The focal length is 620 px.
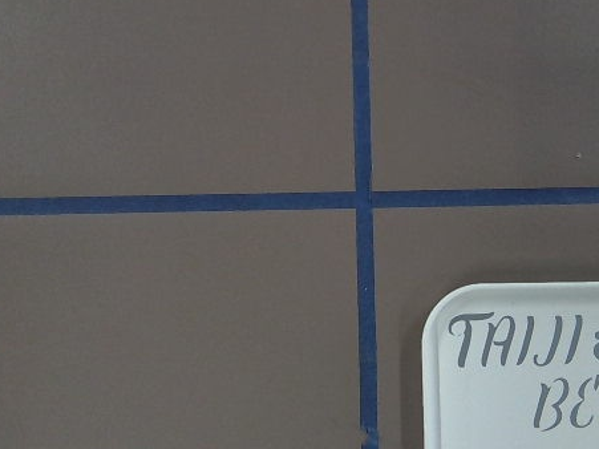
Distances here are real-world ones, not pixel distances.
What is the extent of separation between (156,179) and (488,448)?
0.808 feet

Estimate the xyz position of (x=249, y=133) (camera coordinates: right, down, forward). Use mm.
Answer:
(-29, -53, 367)

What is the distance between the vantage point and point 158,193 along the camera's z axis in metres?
0.366

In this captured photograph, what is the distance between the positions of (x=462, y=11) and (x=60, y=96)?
241 mm

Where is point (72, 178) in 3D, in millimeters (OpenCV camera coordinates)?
(-131, -26, 369)

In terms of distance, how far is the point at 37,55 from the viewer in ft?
1.233

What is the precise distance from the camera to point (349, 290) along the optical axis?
357 mm

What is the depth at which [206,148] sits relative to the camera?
14.46 inches

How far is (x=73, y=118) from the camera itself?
372 mm

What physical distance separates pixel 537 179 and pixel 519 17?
0.320 feet

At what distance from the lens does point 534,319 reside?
1.140ft

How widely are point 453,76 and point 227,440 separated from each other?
0.250m

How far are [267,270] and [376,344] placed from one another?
0.251 feet

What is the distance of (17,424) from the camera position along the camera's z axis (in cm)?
35.9

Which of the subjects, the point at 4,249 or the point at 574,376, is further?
the point at 4,249

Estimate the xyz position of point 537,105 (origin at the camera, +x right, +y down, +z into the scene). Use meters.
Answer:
(0.141, -0.071, 0.361)

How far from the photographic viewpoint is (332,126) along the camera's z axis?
365mm

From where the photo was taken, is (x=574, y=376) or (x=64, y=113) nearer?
(x=574, y=376)

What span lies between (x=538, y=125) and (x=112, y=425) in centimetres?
30.3

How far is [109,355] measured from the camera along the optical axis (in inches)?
14.18
